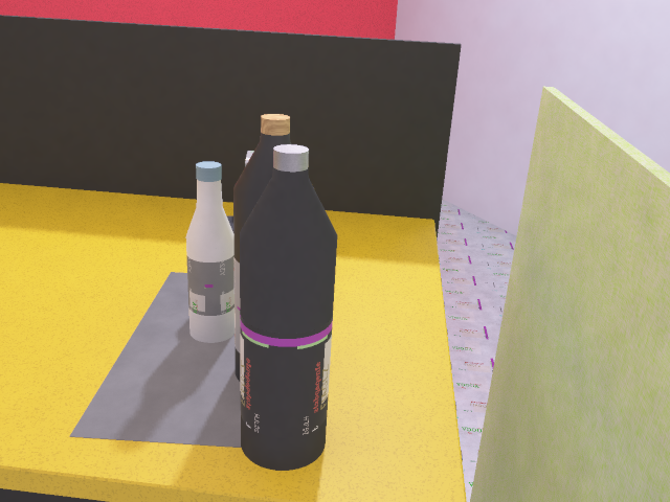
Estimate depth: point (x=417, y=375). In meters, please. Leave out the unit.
0.800

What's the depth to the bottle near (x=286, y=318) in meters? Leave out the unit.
0.568

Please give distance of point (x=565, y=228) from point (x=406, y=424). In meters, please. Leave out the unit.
0.444

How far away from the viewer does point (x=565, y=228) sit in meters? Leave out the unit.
0.984

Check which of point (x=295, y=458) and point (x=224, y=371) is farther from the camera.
point (x=224, y=371)

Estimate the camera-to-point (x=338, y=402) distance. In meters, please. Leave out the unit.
0.743

